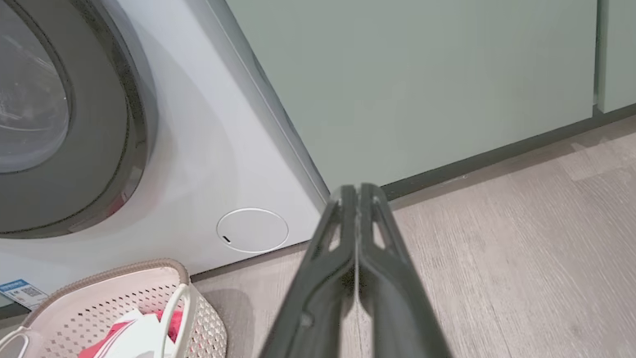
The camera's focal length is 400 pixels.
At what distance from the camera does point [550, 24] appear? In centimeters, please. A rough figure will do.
48
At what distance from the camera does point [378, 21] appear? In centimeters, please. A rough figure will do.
47
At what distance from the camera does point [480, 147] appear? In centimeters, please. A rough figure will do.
61
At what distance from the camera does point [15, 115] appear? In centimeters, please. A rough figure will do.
58
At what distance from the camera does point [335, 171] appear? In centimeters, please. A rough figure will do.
62
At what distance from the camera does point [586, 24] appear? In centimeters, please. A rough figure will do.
48
